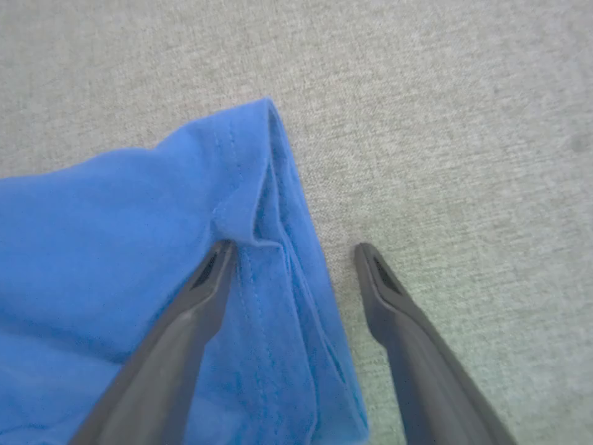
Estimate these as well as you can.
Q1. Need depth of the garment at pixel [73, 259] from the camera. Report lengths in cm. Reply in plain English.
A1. Roughly 11.2 centimeters.

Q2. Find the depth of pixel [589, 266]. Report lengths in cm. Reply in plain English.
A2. Roughly 9.3 centimeters from the viewpoint.

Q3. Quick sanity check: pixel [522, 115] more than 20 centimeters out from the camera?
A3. no

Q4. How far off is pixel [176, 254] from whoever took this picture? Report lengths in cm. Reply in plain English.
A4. 10.9 centimeters, roughly.

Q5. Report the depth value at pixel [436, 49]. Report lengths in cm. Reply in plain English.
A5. About 10.8 centimeters.

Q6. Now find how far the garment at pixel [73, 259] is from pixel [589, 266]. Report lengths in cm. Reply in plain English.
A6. The distance is about 17.4 centimeters.

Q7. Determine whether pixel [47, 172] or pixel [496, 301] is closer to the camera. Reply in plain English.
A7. Should be pixel [496, 301].

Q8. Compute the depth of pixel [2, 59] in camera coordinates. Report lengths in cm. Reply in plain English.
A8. Close to 13.2 centimeters.

